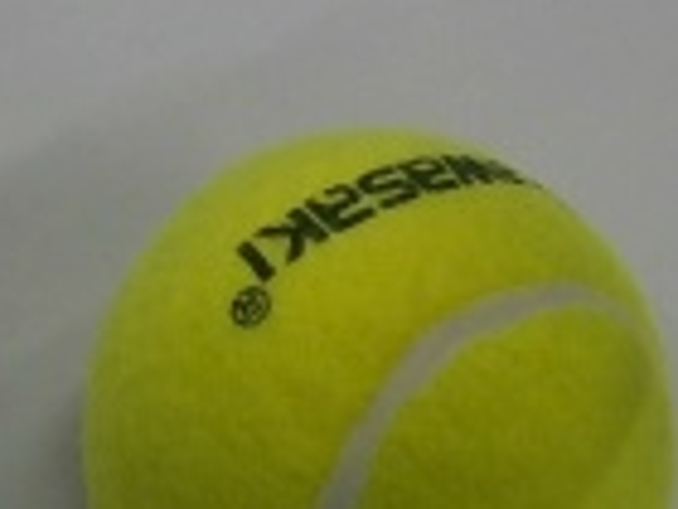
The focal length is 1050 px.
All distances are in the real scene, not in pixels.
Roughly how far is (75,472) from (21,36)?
73 millimetres

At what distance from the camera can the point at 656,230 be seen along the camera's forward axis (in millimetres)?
194

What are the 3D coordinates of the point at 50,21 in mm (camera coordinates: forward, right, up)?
(174, -49, 40)

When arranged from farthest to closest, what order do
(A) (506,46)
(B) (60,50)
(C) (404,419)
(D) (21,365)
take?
(A) (506,46) > (B) (60,50) > (D) (21,365) > (C) (404,419)

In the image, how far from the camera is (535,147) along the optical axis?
0.193m

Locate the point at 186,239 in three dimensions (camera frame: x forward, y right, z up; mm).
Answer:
(110, -16, 2)

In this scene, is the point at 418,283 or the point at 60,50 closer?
the point at 418,283

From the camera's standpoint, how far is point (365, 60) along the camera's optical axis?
19.0 cm

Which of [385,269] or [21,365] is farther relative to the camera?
[21,365]

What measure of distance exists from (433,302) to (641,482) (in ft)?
0.100

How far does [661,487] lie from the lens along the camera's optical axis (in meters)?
0.111

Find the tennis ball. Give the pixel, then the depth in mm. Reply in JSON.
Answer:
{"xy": [380, 414], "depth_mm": 97}

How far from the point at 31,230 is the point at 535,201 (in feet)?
0.269

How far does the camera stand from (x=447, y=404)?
0.321 feet

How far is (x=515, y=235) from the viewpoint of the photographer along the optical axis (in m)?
0.108

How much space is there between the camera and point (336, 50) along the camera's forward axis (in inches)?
7.44

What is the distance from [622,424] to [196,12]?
0.110m

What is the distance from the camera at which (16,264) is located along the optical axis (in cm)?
15.7
